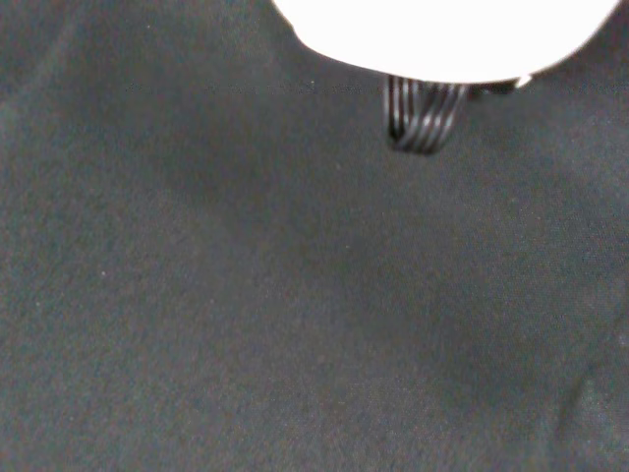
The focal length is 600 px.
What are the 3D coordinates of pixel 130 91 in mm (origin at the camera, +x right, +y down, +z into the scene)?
(-73, -57, 237)

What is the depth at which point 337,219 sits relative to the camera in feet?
0.739

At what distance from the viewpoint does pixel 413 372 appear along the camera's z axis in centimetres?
21.9

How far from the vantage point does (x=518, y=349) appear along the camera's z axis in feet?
0.708

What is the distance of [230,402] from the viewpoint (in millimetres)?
226

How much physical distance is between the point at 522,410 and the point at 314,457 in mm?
76

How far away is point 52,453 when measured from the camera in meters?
0.233

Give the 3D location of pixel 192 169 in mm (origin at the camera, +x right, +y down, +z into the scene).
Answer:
(-48, -26, 233)

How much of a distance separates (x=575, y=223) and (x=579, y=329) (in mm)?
38

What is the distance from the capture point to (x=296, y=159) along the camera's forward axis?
0.749ft

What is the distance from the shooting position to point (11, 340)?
0.237 meters

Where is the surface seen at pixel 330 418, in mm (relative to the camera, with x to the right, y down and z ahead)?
(5, 67, 222)

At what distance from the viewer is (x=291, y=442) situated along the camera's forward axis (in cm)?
22.3

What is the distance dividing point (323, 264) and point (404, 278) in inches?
1.20

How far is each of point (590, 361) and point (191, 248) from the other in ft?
0.495

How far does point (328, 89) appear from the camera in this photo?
228 mm

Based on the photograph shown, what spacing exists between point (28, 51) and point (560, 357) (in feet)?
0.769

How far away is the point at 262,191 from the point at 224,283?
0.126ft
